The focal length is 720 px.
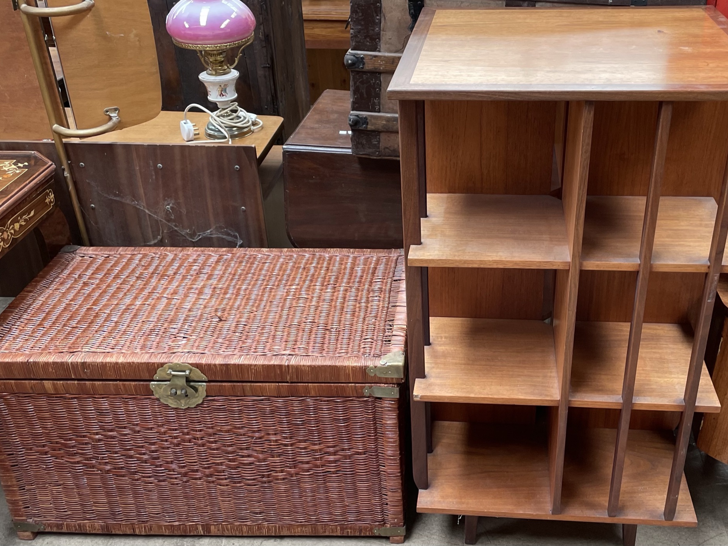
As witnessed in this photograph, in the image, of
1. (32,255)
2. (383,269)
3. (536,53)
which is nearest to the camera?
(536,53)

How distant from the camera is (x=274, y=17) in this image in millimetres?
2908

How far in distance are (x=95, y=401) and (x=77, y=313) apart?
0.88 ft

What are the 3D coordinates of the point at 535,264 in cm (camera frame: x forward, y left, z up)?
(134, -32, 2)

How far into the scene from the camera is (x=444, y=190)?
1656 millimetres

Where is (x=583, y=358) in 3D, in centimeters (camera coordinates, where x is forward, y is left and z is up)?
(157, -49, -19)

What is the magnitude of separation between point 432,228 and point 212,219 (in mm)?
991

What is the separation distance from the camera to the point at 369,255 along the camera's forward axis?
2.06 m

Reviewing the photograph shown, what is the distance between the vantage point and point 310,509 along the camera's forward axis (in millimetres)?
1816

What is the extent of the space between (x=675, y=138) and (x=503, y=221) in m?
0.42

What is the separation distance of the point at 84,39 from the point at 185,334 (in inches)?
36.3

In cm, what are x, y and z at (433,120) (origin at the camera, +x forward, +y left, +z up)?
(159, -16, 34)

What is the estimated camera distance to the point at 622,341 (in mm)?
1644

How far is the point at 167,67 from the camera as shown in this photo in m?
2.97

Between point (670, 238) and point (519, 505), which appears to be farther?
point (519, 505)

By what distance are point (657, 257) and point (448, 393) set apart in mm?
497

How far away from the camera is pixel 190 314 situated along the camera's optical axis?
1832mm

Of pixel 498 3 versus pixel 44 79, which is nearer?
pixel 498 3

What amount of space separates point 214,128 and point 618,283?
1.28 metres

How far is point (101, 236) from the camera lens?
234 cm

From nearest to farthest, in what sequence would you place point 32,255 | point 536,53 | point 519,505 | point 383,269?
point 536,53, point 519,505, point 383,269, point 32,255

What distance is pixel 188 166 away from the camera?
7.14 feet

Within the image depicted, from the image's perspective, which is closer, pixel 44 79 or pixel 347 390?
pixel 347 390
